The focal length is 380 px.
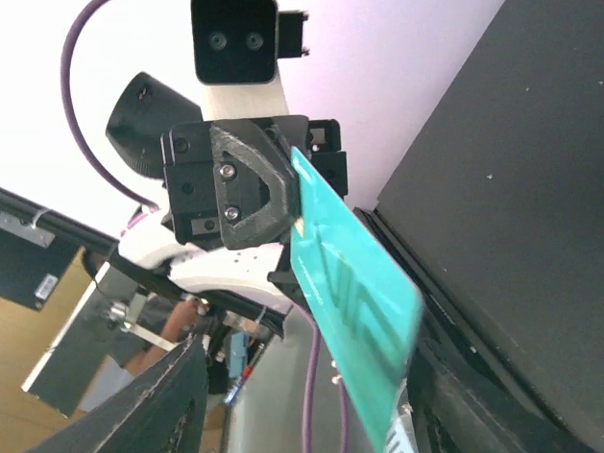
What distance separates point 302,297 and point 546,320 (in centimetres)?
21.9

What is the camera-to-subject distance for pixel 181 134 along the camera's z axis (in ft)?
0.614

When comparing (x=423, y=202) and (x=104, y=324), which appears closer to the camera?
(x=423, y=202)

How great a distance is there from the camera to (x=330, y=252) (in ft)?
0.358

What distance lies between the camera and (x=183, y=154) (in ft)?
0.621

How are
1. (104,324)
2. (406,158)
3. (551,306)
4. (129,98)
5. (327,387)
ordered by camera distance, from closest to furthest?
(129,98), (551,306), (327,387), (406,158), (104,324)

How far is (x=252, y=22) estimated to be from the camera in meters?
0.183

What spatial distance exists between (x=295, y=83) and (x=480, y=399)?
0.670m

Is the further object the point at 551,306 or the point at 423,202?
the point at 423,202

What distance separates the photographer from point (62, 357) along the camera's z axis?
0.796 meters

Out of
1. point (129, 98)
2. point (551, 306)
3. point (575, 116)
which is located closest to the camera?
point (129, 98)

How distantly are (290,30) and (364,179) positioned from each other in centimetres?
55.9

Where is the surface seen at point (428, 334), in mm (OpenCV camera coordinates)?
(128, 109, 378)

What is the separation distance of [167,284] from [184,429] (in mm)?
508

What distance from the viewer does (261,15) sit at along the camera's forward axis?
0.600 feet

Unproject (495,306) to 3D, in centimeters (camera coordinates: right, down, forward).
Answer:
(16.8, 7.0, 32.7)

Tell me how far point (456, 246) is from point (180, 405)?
40.0 centimetres

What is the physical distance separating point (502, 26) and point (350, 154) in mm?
306

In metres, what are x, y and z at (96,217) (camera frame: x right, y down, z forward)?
(-0.386, -0.017, 0.696)

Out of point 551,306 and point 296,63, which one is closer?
point 551,306

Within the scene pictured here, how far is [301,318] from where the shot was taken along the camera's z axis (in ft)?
2.388

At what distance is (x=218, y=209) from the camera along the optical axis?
0.638 ft

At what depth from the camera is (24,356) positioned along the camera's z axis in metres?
2.398
